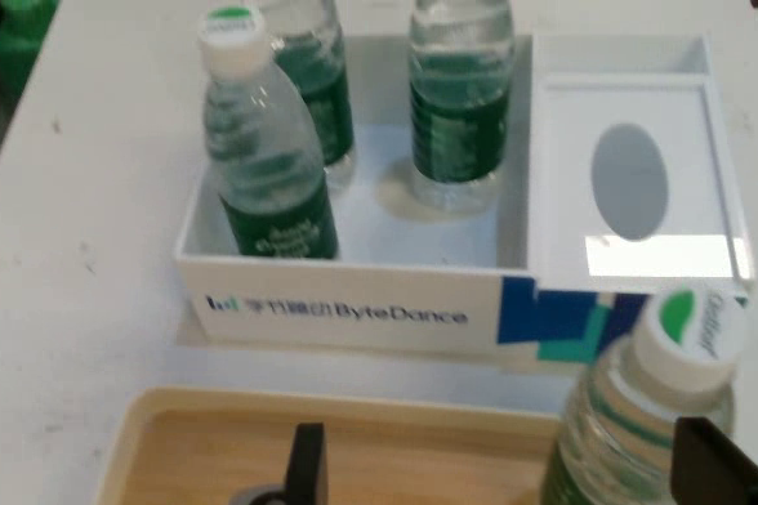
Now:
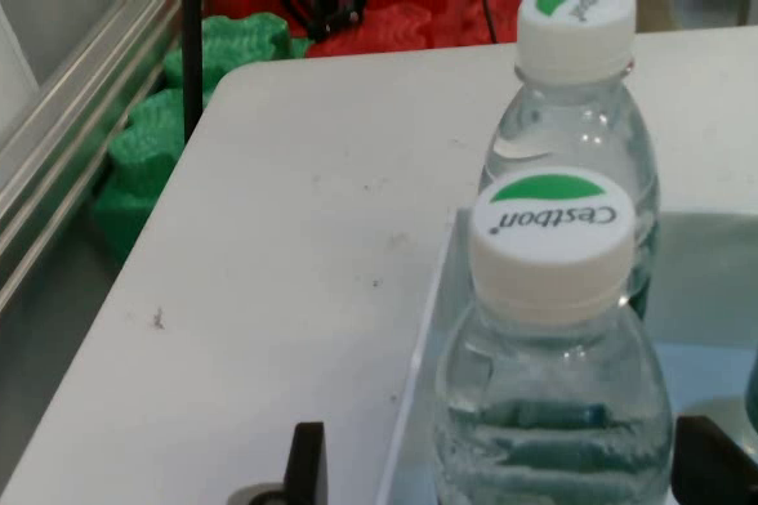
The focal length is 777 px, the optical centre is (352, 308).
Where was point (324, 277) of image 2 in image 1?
[174, 92]
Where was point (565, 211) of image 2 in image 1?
[234, 26]
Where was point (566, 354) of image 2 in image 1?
[247, 94]
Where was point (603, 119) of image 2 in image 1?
out of view
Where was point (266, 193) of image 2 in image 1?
[129, 31]
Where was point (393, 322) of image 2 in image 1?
hidden
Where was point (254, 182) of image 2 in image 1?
[120, 22]
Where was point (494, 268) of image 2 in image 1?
[205, 52]
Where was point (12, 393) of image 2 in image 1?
out of view
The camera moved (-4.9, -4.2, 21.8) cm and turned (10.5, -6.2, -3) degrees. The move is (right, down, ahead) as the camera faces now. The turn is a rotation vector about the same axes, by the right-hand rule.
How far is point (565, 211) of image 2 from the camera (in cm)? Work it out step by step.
In image 1: (234, 26)
Lens distortion: small
With the camera's turn undone = (234, 26) rotated by (-10.5, 6.2, 3) degrees = (333, 177)
Disparity in x = 333 − 565 = -232 px
Pixels from centre = 333 − 352 = -19 px
Depth = (focal length × move right − pixels from centre × move ahead) / disparity = (777 × (-4.9) − (-19) × 21.8) / (-232) = (-3807.3 − (-414.2)) / (-232) = -3393.1 / (-232) = 14.6 cm
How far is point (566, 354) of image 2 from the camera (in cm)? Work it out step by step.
In image 1: (247, 94)
Lens distortion: small
With the camera's turn undone = (247, 94) rotated by (-10.5, 6.2, 3) degrees = (341, 240)
Disparity in x = 341 − 566 = -225 px
Pixels from centre = 341 − 352 = -11 px
Depth = (focal length × move right − pixels from centre × move ahead) / disparity = (777 × (-4.9) − (-11) × 21.8) / (-225) = (-3807.3 − (-239.8)) / (-225) = -3567.5 / (-225) = 15.9 cm
